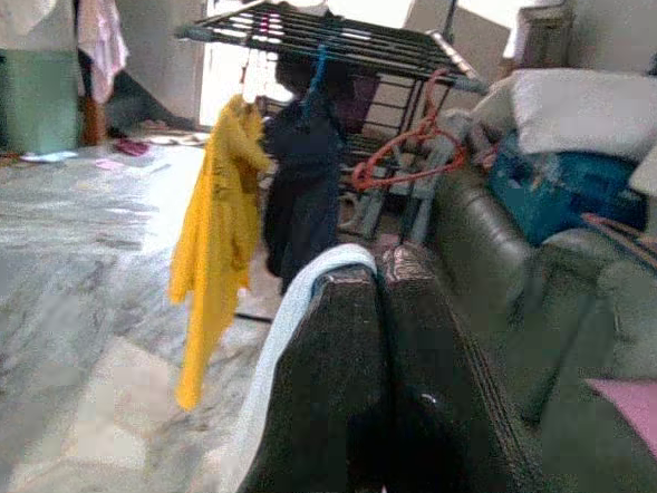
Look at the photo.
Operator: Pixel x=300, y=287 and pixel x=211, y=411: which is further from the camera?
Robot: Pixel x=211, y=411, I'd say.
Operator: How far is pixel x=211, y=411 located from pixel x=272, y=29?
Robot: Estimated: 90 cm.
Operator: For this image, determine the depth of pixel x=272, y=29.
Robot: Roughly 102 cm from the viewpoint.
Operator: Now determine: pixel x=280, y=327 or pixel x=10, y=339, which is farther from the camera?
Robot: Pixel x=10, y=339 is further.
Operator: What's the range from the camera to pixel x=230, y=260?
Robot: 84 cm, roughly.
